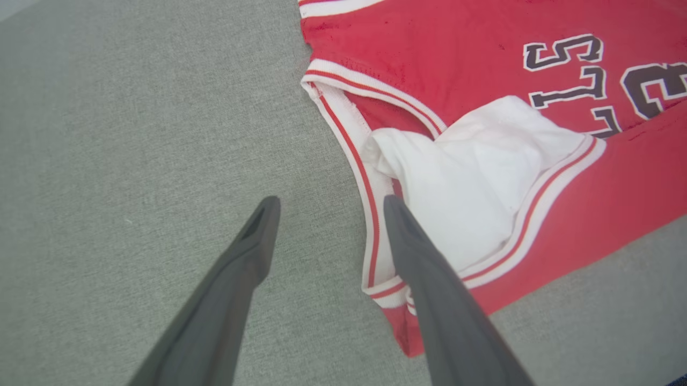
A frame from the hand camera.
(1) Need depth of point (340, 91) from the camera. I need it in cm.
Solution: 18.8 cm
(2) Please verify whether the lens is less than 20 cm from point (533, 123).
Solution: Yes
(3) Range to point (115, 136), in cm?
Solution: 19.4 cm
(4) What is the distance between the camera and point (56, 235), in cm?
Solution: 18.1 cm
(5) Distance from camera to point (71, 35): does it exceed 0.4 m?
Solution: No
